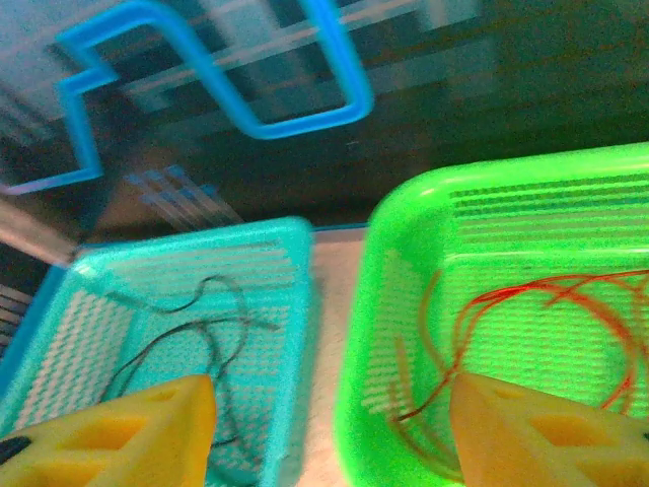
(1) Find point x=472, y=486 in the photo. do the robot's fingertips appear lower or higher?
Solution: Higher.
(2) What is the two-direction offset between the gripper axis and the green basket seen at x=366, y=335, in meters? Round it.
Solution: Right 0.03 m / down 0.12 m.
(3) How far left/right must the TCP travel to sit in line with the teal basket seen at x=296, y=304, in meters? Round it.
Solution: Left 0.03 m.
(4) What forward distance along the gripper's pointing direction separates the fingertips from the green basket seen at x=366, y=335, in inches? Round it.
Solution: ~7 in.
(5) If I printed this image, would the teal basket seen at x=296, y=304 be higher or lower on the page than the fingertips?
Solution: Higher.
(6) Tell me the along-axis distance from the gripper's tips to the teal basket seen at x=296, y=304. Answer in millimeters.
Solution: ~202 mm.
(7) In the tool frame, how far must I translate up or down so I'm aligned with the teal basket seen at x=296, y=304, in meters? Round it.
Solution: Down 0.11 m.
